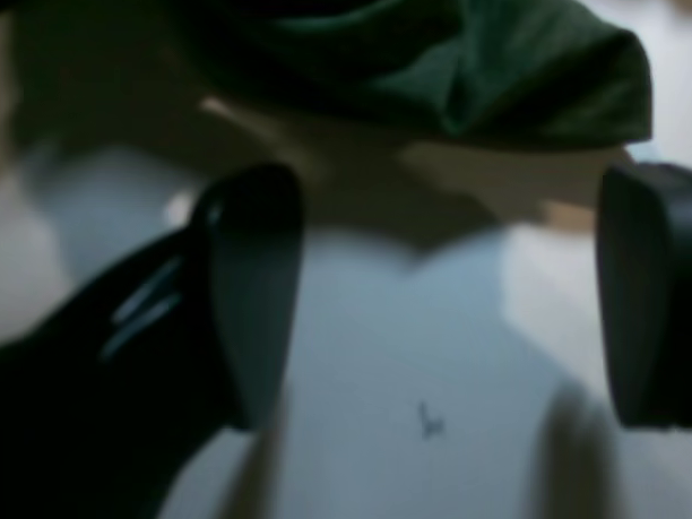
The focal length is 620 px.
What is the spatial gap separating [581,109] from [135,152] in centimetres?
10.1

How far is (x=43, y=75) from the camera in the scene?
0.540 ft

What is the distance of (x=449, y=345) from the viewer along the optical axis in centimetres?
12.1

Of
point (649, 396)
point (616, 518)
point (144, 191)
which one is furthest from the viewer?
point (144, 191)

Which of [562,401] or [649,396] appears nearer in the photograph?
[649,396]

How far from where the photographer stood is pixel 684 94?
13.0 cm

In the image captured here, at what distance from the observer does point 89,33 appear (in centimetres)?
16.7

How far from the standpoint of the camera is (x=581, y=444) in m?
0.109

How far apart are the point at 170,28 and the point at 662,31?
12.1 centimetres

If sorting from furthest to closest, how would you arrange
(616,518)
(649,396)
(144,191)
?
(144,191) → (616,518) → (649,396)

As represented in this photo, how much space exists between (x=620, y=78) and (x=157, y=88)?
0.107m

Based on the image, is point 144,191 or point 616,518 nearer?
point 616,518

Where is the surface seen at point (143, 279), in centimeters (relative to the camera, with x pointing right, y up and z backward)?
(-2.3, -0.2, -7.9)

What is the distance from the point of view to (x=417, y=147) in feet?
0.455

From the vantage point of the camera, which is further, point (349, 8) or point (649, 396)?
point (349, 8)

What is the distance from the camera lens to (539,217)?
0.417 feet

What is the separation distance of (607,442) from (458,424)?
0.093 ft

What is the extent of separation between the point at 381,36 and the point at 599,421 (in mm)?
92

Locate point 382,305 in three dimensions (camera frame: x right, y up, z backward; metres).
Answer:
(0.008, -0.010, -0.127)

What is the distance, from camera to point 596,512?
105 mm

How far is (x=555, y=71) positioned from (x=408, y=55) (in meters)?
0.033

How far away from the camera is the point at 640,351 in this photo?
76 millimetres

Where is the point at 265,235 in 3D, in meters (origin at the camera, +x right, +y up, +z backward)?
(-0.011, 0.003, -0.094)
